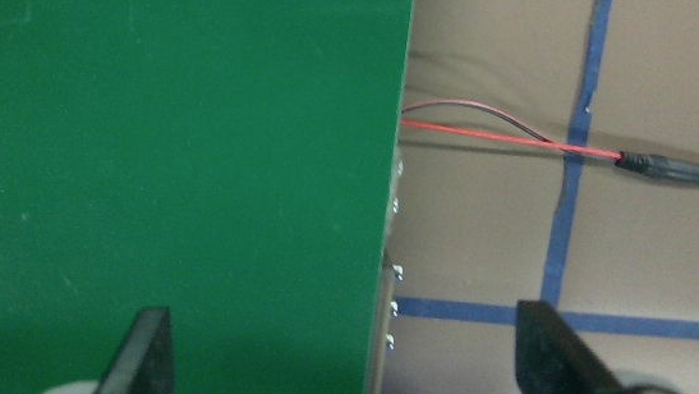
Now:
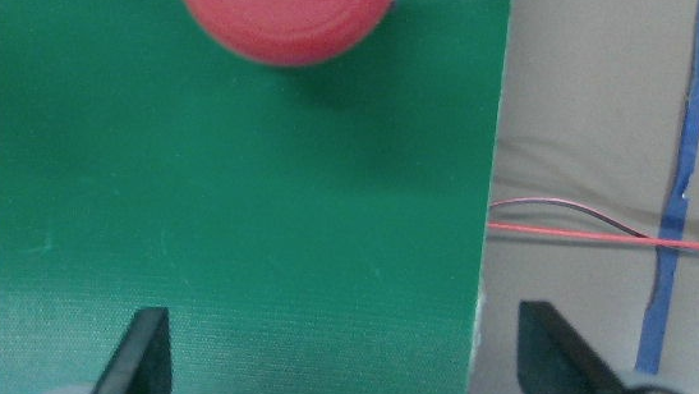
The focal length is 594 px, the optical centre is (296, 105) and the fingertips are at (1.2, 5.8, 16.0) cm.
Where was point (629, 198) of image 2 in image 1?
[540, 111]
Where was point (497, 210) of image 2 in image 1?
[417, 113]
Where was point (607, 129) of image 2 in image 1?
[522, 48]
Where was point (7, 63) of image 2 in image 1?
out of view
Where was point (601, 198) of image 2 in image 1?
[516, 110]
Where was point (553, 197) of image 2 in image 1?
[471, 101]
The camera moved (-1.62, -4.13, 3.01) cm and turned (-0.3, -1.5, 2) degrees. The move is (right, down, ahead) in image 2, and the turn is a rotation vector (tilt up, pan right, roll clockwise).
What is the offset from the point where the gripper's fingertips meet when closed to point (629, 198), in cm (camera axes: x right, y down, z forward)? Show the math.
Same point in image 1: (540, 111)
Lens distortion: small
Corrected for the turn = (540, 111) rotated by (0.3, 1.5, -2) degrees = (558, 99)
Shift in y = 99 - 198 = -99 px
Pixels from centre = 99 - 105 = -6 px
Depth = (focal length * move down - pixels from centre * move ahead) / shift = (594 * (-4.13) - (-6) * 3.01) / (-99) = (-2453.22 - (-18.06)) / (-99) = -2435.16 / (-99) = 24.6 cm
Right of the camera = (x - centre x) * depth / focal length = (629 - 296) * 24.6 / 594 = 13.8 cm
Down from the camera = (y - centre y) * depth / focal length = (198 - 105) * 24.6 / 594 = 3.9 cm
From the fingertips = (right, down, depth) - fingertips = (13.8, 3.9, 24.6) - (1.2, 5.8, 16.0) = (12.6, -1.9, 8.6) cm
Between the fingers? no
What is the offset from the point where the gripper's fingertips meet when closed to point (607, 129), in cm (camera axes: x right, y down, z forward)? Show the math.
Same point in image 1: (522, 48)
Lens distortion: small
Corrected for the turn = (522, 48) rotated by (0.3, 1.5, -2) degrees = (538, 36)
Shift in y = 36 - 129 = -93 px
Pixels from centre = 36 - 105 = -69 px
Depth = (focal length * move down - pixels from centre * move ahead) / shift = (594 * (-4.13) - (-69) * 3.01) / (-93) = (-2453.22 - (-207.69)) / (-93) = -2245.53 / (-93) = 24.1 cm
Right of the camera = (x - centre x) * depth / focal length = (607 - 296) * 24.1 / 594 = 12.6 cm
Down from the camera = (y - centre y) * depth / focal length = (129 - 105) * 24.1 / 594 = 1.0 cm
From the fingertips = (right, down, depth) - fingertips = (12.6, 1.0, 24.1) - (1.2, 5.8, 16.0) = (11.4, -4.8, 8.1) cm
Between the fingers? no
